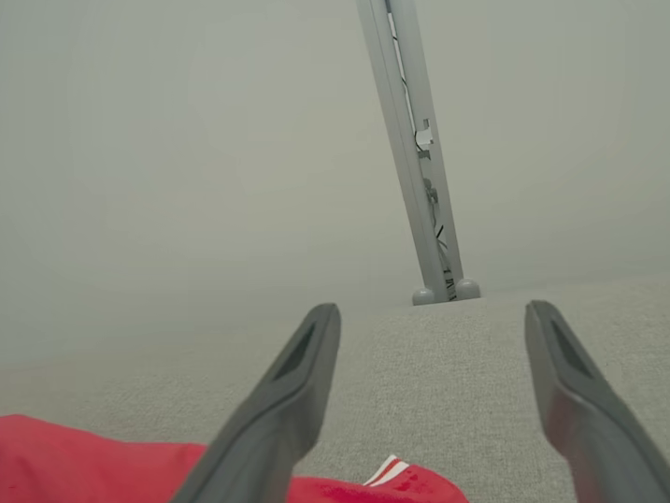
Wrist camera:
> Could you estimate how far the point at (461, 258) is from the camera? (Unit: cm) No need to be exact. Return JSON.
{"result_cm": 72}
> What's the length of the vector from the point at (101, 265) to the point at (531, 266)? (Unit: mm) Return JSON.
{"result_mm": 728}
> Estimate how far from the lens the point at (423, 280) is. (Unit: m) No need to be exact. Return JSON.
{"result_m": 0.74}
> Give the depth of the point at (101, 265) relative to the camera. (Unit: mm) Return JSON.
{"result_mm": 878}
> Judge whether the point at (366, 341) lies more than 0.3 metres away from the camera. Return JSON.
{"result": true}
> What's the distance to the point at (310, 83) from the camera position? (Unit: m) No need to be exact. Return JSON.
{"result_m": 0.67}
